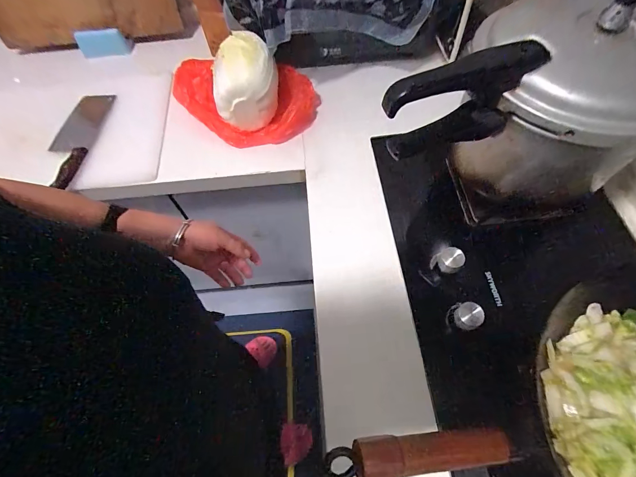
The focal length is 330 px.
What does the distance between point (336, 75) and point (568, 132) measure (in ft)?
2.066

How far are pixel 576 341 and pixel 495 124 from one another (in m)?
0.287

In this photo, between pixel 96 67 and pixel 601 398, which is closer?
pixel 601 398

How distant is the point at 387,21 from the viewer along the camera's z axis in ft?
2.484

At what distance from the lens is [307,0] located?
2.137 ft

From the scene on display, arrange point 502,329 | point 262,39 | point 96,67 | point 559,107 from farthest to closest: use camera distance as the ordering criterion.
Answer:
point 96,67, point 262,39, point 502,329, point 559,107

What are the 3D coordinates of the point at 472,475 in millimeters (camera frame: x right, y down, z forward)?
(198, 304, 428)

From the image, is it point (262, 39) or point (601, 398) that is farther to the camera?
point (262, 39)

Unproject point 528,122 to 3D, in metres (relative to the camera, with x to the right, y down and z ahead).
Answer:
(0.242, -0.134, 0.383)

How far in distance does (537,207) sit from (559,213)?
3.4 cm

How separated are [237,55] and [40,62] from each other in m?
0.889

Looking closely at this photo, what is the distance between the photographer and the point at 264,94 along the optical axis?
2.237ft

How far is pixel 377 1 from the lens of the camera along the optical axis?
0.716 metres

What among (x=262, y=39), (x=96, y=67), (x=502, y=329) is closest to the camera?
(x=502, y=329)

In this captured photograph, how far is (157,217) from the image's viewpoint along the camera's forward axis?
482 millimetres

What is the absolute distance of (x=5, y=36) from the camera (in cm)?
112.7

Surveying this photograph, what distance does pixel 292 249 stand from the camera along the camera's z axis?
3.748 feet

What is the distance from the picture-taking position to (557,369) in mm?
397

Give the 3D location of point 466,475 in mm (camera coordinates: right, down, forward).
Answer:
(191, 306, 429)

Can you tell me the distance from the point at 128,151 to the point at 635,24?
3.330 ft

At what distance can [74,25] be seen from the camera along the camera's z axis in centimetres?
105.0

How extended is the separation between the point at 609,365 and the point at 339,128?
0.594 meters
